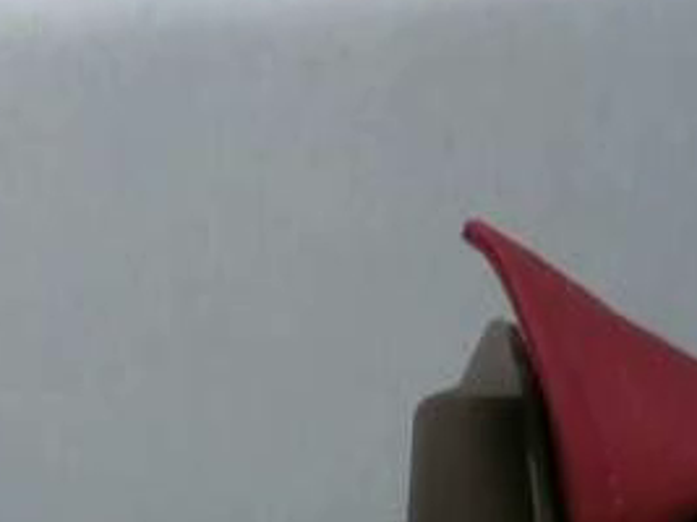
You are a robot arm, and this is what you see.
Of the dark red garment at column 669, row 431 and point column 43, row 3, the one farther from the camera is point column 43, row 3.
